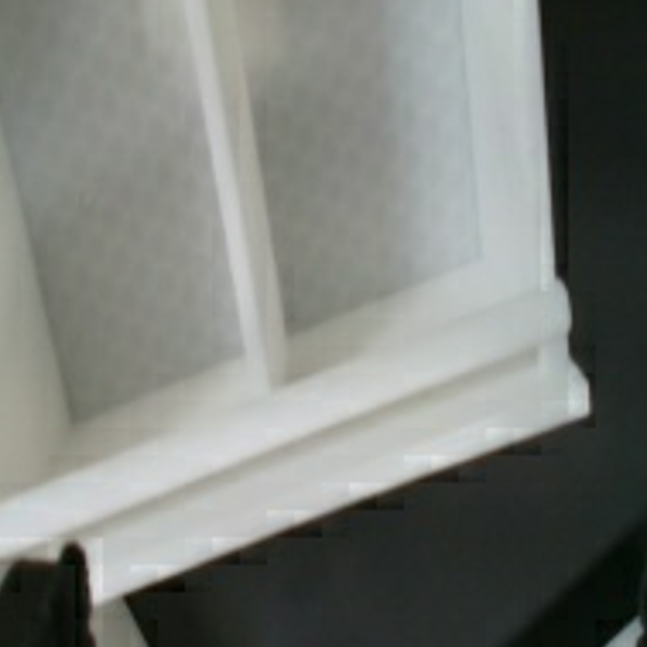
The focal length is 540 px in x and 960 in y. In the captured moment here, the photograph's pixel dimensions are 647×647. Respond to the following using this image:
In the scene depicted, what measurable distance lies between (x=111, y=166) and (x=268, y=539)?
0.08 meters

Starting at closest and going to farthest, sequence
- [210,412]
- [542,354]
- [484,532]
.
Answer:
1. [542,354]
2. [210,412]
3. [484,532]

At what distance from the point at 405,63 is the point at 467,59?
16mm

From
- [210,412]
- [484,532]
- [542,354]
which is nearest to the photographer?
[542,354]

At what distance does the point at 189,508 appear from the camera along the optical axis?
11.5 cm

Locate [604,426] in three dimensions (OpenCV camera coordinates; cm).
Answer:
(8.6, 1.8, 16.6)

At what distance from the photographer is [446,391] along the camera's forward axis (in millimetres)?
111

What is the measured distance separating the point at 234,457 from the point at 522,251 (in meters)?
0.07

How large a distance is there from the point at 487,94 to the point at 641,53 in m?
0.05

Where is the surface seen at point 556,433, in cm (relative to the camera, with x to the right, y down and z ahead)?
(7.1, 1.9, 16.6)

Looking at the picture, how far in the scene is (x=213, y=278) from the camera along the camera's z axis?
153 millimetres

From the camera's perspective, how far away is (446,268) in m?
0.16

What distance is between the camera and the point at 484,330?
0.11 metres

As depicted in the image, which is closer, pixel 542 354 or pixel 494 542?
pixel 542 354

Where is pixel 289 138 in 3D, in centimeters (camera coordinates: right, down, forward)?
(-0.9, -2.9, 14.9)

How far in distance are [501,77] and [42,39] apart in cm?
11.5

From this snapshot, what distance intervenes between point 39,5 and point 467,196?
11.7cm

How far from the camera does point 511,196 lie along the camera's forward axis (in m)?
0.12

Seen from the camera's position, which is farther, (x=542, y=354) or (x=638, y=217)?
(x=638, y=217)

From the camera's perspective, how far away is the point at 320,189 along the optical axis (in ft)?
0.50

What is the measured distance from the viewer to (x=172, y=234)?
0.494 ft

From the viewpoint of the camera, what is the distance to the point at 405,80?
5.78 inches

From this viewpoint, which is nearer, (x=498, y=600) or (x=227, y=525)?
(x=227, y=525)
